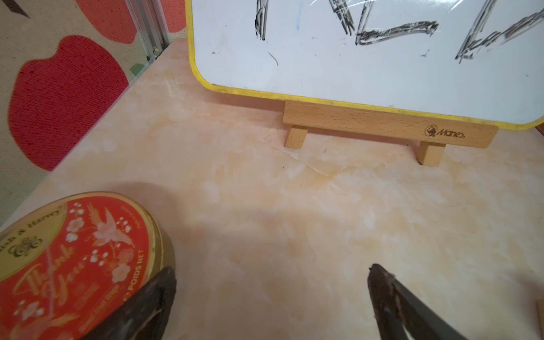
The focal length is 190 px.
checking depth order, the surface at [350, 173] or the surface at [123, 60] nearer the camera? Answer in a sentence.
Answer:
Between the surface at [350, 173] and the surface at [123, 60], the one more in the foreground is the surface at [350, 173].
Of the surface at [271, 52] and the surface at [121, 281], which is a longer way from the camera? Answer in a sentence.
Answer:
In terms of distance to the camera, between the surface at [271, 52] and the surface at [121, 281] the larger belongs to the surface at [271, 52].
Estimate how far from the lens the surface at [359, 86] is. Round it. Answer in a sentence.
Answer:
The distance between the lens and the surface at [359, 86] is 18cm.
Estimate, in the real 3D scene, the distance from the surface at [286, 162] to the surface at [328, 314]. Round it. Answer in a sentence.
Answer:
The real-world distance between the surface at [286, 162] and the surface at [328, 314] is approximately 13cm.
